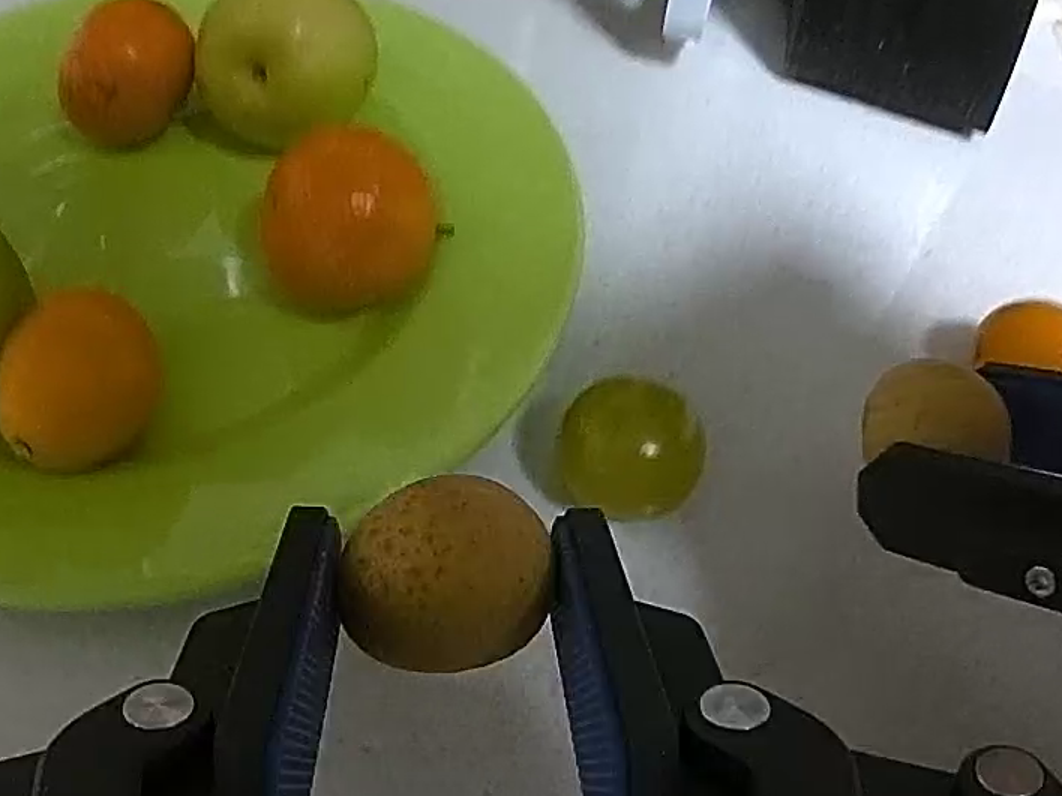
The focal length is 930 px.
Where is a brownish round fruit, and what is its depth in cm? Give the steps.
Location: (450, 570)
Edge pixels: (341, 573), (551, 573)
Size in pixels = 551 - 341 = 210 px
Actual size: about 2.6 cm
Distance from the camera = focal length * actual size / size in pixels = 930 * 2.6 / 210 = 11.5 cm
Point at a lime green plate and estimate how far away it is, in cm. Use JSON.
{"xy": [284, 408], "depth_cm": 19.1}
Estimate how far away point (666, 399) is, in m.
0.178
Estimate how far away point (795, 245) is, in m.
0.247
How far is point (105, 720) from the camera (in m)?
0.075
